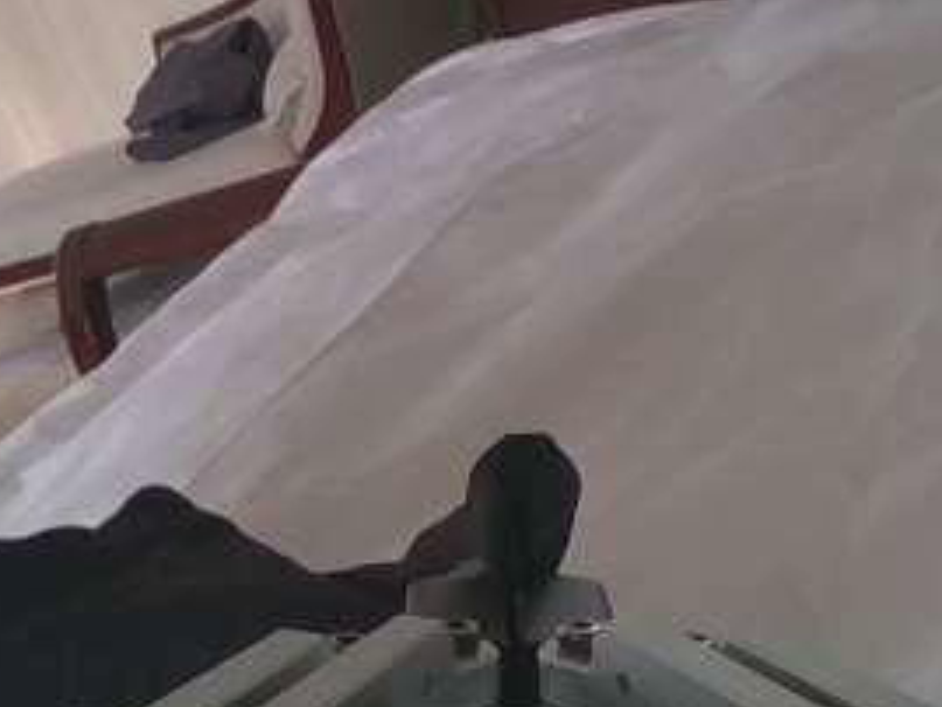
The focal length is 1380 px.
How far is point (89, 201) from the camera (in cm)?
338.0
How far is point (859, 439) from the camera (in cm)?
46.8
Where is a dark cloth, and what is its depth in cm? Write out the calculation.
Pixel: (204, 92)
Edges: (126, 123), (267, 60)
Size in the image = sqrt((267 - 126)^2 + (123 - 60)^2) = 154 px
True size ≈ 39.5 cm
Distance from the camera = focal length * true size / size in the image = 1380 * 39.5 / 154 = 354.0 cm
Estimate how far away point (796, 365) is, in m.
0.535
